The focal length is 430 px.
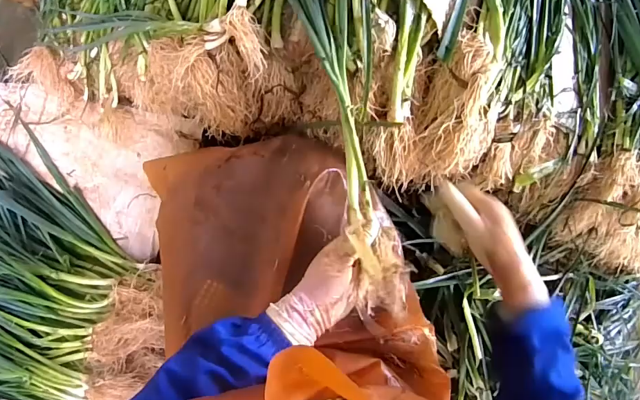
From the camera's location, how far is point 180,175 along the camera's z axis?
0.58 m

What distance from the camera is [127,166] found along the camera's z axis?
2.819ft

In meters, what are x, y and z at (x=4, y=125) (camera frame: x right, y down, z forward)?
(-0.837, -0.208, 0.892)

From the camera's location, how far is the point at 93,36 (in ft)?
2.52

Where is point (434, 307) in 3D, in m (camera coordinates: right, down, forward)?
(0.213, 0.195, 0.748)

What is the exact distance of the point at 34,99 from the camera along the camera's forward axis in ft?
2.94

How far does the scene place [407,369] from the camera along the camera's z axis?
498 millimetres

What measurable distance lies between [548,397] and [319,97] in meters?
0.47

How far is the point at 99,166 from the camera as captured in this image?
2.836ft

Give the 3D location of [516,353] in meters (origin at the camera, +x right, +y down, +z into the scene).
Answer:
(0.218, 0.165, 0.410)

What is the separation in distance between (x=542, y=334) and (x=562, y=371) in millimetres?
51

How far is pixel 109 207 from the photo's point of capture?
2.818 ft

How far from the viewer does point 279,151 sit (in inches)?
21.88

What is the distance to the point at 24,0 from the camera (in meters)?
0.98

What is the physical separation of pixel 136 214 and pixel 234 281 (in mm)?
467
